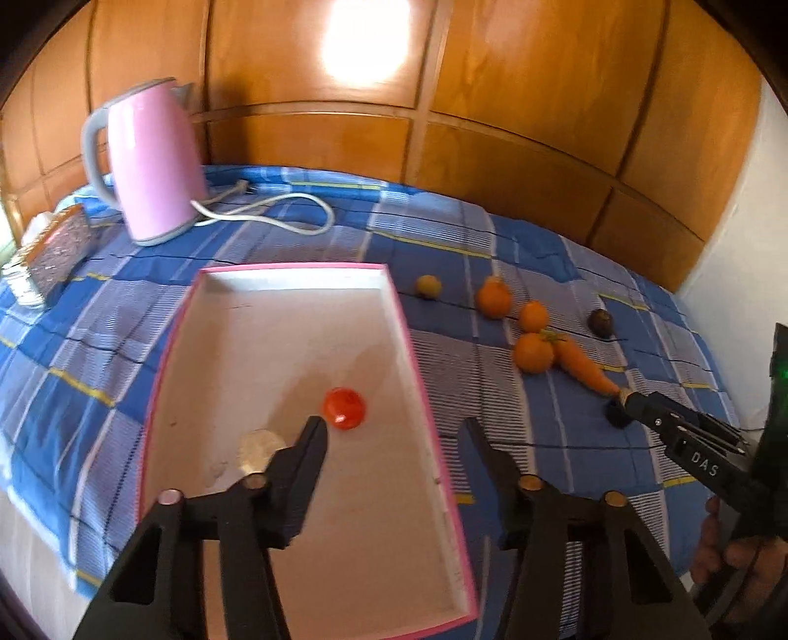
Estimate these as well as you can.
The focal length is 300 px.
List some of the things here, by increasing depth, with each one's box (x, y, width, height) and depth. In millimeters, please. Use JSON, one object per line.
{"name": "beige round object", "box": [604, 491, 23, 17], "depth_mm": 59}
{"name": "beige round object", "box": [519, 474, 25, 17], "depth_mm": 73}
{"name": "white tray", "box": [138, 263, 338, 377], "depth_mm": 153}
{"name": "beige round object", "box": [238, 429, 49, 46], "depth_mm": 160}
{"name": "red tomato", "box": [322, 387, 44, 43], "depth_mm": 192}
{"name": "orange fruit", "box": [513, 333, 42, 41], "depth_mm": 258}
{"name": "orange carrot", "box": [552, 334, 68, 62], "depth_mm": 269}
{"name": "orange fruit", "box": [519, 300, 31, 33], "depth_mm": 296}
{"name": "orange fruit", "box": [476, 276, 36, 43], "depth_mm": 300}
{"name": "small yellow-brown ball", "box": [416, 275, 26, 25], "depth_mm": 310}
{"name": "dark round fruit", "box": [587, 309, 27, 30], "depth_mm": 325}
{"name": "white power cord", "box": [190, 180, 145, 56], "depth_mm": 383}

